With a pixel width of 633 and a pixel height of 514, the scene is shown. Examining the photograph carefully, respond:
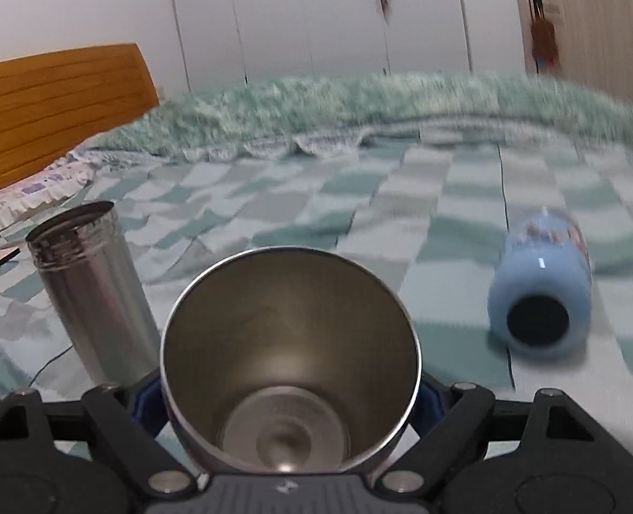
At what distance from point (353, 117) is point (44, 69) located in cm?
138.5

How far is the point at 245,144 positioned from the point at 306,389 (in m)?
0.96

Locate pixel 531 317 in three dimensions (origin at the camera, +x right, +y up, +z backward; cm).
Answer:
(14.8, -4.0, -24.2)

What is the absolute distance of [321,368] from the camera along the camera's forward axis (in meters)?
0.14

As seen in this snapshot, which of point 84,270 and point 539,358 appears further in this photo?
point 539,358

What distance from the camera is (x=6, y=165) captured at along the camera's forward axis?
1160 mm

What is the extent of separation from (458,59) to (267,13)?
1098 millimetres

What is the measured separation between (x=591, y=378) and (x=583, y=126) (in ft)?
2.68

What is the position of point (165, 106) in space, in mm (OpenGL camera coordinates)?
(-546, 559, -1313)

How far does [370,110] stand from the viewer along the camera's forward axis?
0.96m

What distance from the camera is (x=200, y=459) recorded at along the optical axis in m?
0.10

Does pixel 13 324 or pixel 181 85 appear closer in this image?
pixel 13 324

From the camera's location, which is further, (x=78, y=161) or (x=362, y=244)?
(x=78, y=161)

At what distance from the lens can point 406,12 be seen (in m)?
1.77

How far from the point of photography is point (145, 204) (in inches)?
30.42

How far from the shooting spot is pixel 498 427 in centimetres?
8.4

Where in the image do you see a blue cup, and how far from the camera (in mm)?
(541, 292), 233 mm

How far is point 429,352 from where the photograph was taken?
0.28m
